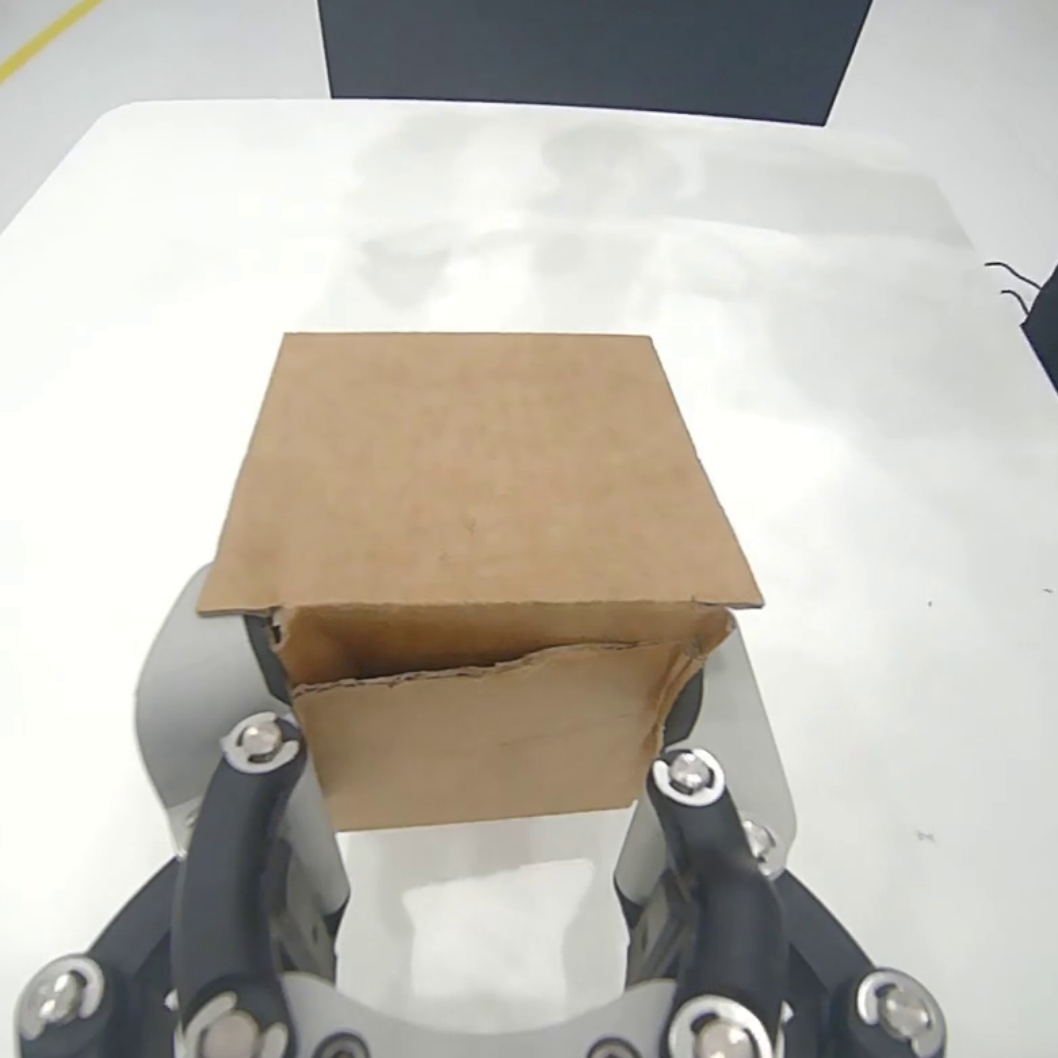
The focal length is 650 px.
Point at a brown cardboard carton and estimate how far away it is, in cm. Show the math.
Position in the image: (495, 560)
Edge pixels: (206, 581), (753, 581)
Apparent size = 753 - 206 = 547 px
Real size: about 8.3 cm
Distance from the camera = focal length * real size / apparent size = 650 * 8.3 / 547 = 9.9 cm
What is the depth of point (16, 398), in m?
0.31
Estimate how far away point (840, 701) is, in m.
0.23
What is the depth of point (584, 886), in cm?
19.7
